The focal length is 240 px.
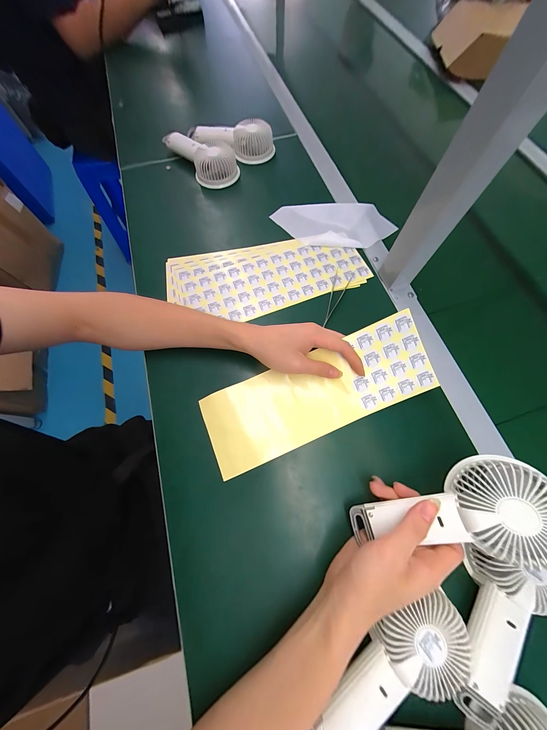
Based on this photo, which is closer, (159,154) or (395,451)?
(395,451)

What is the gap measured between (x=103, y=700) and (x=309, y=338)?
0.757 meters

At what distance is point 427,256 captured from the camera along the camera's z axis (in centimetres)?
34.0

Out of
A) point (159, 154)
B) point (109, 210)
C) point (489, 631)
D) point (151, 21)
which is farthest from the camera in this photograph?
point (109, 210)

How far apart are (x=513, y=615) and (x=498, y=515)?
11.9 centimetres

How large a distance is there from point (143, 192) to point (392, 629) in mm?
809

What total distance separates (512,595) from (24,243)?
177.8 cm

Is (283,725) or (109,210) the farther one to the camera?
(109,210)

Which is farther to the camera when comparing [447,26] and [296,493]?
[447,26]

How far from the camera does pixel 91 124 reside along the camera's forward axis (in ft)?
2.199

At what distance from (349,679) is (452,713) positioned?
0.111 m

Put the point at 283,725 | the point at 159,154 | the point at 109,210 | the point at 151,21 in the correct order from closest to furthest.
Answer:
the point at 283,725, the point at 159,154, the point at 151,21, the point at 109,210

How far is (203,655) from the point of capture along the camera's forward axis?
24.1cm

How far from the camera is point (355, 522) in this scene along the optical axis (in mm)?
261

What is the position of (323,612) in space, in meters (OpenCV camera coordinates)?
(0.046, 0.227, 0.217)

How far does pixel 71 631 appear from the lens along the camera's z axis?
276 millimetres

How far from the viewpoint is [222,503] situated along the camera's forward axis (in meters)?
0.288

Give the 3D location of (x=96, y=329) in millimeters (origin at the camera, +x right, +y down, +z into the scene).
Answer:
(-233, -46, 311)

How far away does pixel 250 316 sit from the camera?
375mm

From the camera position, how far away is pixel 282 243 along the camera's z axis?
0.425 m

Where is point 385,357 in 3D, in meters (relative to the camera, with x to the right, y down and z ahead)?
(0.148, -0.011, 0.312)

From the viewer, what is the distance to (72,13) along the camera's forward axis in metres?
0.514

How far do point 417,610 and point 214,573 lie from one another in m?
0.208
